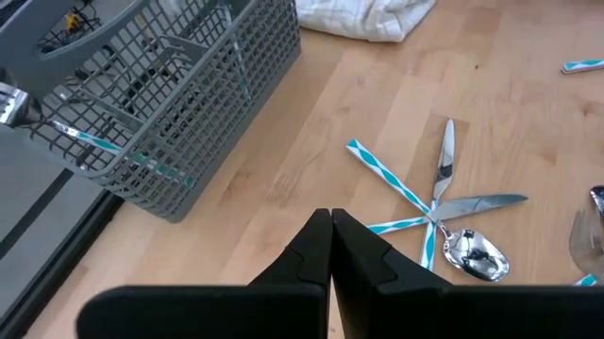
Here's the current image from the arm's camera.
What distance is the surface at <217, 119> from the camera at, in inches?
Around 13 in
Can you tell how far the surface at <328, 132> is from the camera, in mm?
Around 383 mm
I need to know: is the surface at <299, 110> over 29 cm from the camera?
Yes
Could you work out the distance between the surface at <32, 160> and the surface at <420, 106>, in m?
Around 1.87 m
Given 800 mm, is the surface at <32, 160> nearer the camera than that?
No
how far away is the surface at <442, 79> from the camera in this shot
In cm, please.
Around 40 cm
